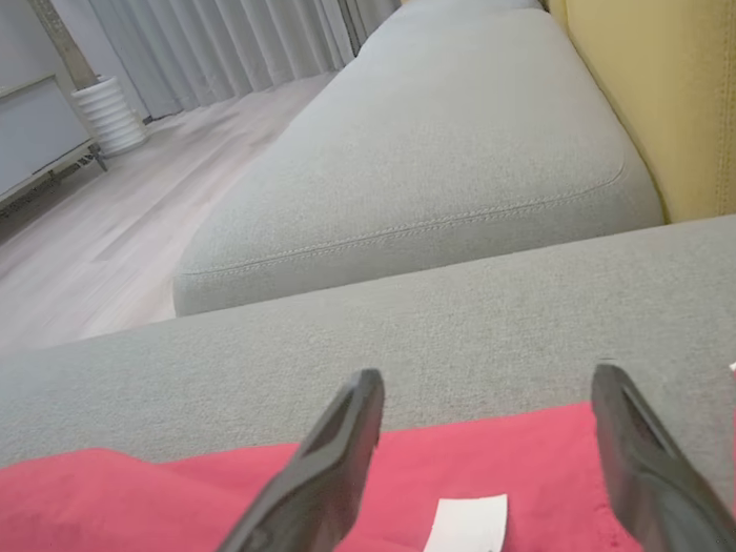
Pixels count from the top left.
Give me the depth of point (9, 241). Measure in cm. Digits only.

253.4

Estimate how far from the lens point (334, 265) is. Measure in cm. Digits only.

56.5

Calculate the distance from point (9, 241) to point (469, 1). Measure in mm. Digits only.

2118

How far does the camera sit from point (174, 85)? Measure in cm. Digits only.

398.7

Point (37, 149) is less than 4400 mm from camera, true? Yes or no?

Yes.

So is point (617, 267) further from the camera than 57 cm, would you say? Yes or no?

No.

